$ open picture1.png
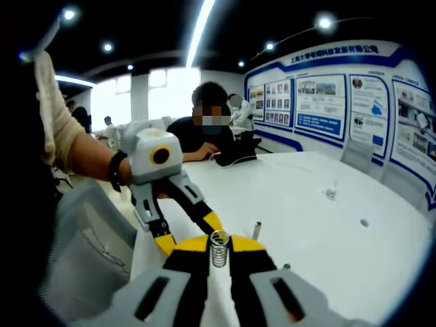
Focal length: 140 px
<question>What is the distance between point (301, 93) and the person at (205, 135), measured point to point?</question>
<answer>2.50m</answer>
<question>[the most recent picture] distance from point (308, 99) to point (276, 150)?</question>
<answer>1.55m</answer>
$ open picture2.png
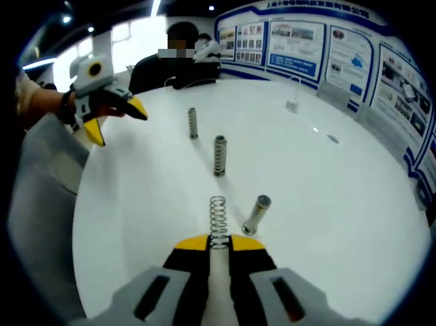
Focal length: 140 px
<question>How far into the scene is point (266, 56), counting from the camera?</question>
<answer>2.04m</answer>
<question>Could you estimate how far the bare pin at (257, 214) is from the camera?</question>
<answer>0.11m</answer>
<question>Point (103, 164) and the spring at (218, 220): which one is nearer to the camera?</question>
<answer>the spring at (218, 220)</answer>
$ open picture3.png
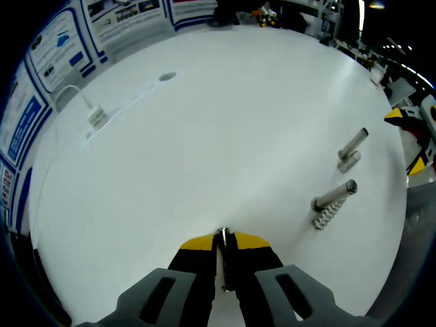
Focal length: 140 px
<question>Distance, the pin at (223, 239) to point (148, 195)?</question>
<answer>0.09m</answer>
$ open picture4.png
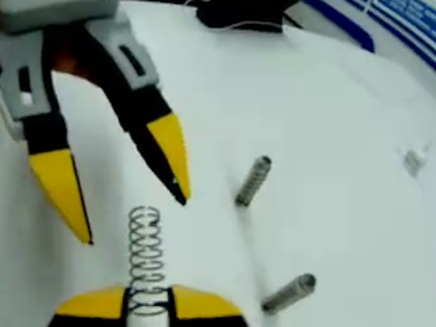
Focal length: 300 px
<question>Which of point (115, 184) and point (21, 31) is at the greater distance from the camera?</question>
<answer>point (115, 184)</answer>
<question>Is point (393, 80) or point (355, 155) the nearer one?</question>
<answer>point (355, 155)</answer>
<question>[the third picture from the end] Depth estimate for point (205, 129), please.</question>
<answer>0.28m</answer>
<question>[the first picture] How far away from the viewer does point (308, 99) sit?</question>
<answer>2.02m</answer>
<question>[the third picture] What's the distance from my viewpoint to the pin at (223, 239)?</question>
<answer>0.11m</answer>
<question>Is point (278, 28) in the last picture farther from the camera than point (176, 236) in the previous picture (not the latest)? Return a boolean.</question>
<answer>true</answer>
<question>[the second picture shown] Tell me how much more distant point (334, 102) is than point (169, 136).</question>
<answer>0.93m</answer>
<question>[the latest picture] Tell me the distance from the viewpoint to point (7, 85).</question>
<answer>0.13m</answer>
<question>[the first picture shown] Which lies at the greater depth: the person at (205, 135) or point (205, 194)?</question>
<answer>the person at (205, 135)</answer>
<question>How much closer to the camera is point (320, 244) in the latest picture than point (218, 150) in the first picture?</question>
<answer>0.47m</answer>
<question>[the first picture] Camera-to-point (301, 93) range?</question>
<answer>2.17m</answer>
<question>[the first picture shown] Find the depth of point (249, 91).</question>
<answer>4.05m</answer>
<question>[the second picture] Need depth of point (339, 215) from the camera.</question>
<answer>0.14m</answer>
